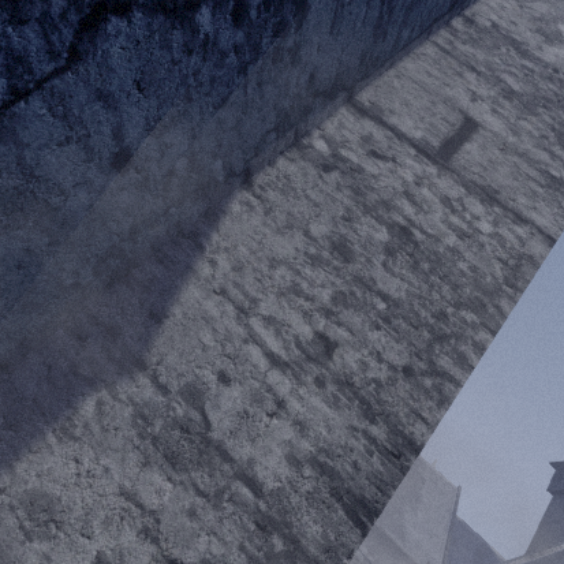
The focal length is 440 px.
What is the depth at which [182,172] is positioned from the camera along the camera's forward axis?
125 inches

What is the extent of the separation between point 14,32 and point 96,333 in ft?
6.94

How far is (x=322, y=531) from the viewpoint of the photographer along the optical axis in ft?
9.47

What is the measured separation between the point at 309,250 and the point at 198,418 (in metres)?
1.56

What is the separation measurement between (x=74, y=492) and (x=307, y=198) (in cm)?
275

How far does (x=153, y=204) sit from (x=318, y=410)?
1.88m

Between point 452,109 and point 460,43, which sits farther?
point 460,43

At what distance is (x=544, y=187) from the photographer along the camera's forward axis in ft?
13.8

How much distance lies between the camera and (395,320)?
11.5 feet

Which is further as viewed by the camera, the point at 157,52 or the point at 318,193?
the point at 318,193

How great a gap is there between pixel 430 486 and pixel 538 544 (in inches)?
395

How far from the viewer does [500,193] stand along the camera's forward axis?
4123mm

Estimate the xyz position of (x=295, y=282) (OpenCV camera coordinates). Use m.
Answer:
(0.13, -0.01, 3.59)

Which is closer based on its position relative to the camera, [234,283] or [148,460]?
[148,460]

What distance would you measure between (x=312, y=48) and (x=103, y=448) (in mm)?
3242

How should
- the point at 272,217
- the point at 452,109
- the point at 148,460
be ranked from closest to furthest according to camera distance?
the point at 148,460 → the point at 272,217 → the point at 452,109

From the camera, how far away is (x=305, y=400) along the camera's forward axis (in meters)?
3.21

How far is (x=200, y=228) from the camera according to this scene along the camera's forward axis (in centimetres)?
375

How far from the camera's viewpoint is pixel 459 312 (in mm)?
3568

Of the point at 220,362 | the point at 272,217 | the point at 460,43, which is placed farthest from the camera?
the point at 460,43

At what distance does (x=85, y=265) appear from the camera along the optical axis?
306 centimetres

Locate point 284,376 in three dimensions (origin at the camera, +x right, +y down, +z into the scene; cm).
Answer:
(4, 68, 328)

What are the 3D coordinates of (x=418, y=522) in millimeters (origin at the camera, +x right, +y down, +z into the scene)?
(8857, 15253, 28508)
